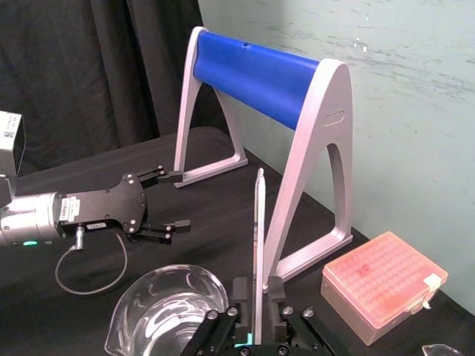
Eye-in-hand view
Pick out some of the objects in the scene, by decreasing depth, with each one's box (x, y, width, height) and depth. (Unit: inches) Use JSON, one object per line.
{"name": "pink pipette tip box", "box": [321, 232, 127, 114], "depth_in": 12.5}
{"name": "blue and silver stand", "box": [174, 27, 179, 263], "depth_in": 10.5}

